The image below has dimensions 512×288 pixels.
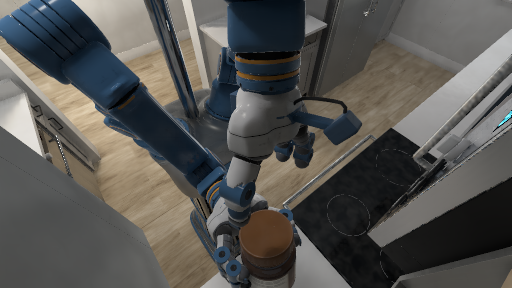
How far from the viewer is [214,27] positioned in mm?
2045

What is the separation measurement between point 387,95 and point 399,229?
286.0 centimetres

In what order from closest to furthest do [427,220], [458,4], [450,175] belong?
[450,175] → [427,220] → [458,4]

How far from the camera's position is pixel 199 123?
2.731 ft

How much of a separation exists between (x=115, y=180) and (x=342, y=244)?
207.4 cm

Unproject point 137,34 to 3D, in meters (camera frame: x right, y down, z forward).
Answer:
(-1.620, -1.497, 3.171)

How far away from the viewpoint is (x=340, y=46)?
231.6 cm

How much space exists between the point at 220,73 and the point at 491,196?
2.174ft

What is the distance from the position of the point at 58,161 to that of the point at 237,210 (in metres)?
1.850

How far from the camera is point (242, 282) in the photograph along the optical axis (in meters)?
0.309

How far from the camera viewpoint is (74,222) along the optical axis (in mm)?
278

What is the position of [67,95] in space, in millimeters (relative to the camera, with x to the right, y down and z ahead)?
(-2340, -602, 2879)

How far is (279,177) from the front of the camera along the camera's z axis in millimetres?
2190

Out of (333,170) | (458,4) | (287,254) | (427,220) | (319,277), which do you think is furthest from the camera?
(458,4)

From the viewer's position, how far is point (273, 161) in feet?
7.529

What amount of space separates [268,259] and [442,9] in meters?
3.896

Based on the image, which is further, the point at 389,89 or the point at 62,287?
the point at 389,89

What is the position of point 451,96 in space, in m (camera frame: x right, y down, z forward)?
(1.271, -0.309, 1.508)

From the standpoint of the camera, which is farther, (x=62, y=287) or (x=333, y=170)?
(x=333, y=170)

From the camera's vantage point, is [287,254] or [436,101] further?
[436,101]

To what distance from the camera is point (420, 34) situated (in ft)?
10.444

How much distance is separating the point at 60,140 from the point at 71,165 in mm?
213

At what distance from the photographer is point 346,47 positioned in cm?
240.4
